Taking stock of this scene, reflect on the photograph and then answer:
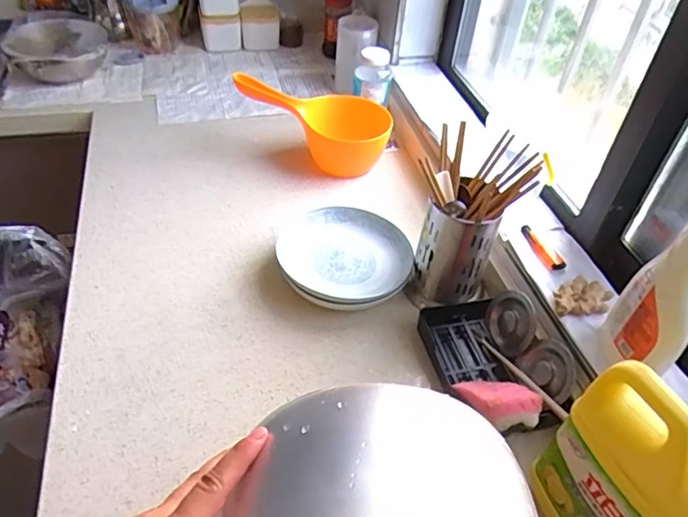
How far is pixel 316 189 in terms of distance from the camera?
3.302 ft

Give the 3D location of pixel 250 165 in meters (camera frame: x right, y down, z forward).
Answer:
(-0.179, -0.177, 1.043)

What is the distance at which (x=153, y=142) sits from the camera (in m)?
1.04

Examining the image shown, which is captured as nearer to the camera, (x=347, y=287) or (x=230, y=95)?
(x=347, y=287)

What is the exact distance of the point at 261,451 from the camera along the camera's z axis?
313 mm

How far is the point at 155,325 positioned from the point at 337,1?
38.28 inches

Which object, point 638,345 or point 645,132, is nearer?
point 638,345

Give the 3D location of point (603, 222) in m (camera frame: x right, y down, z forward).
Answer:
(0.351, -0.049, 0.738)

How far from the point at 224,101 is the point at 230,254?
20.35 inches

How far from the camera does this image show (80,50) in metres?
1.21

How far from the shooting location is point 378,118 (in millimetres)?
1082

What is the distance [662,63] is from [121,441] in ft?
2.45

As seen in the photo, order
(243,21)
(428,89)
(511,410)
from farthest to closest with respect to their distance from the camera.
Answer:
(243,21)
(428,89)
(511,410)

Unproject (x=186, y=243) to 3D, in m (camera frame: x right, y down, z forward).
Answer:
(-0.250, -0.024, 0.866)

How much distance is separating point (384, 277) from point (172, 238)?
34.6 centimetres

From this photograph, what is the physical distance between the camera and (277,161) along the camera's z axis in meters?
1.06

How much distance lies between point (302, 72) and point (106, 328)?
0.84 metres

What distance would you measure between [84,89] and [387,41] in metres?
0.69

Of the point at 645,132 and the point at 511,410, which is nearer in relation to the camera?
the point at 511,410

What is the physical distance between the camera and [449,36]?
111.2 centimetres

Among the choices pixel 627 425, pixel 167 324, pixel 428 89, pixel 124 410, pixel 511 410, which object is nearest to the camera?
pixel 627 425

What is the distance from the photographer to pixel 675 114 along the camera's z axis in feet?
2.08

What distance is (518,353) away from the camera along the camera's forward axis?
2.304 feet
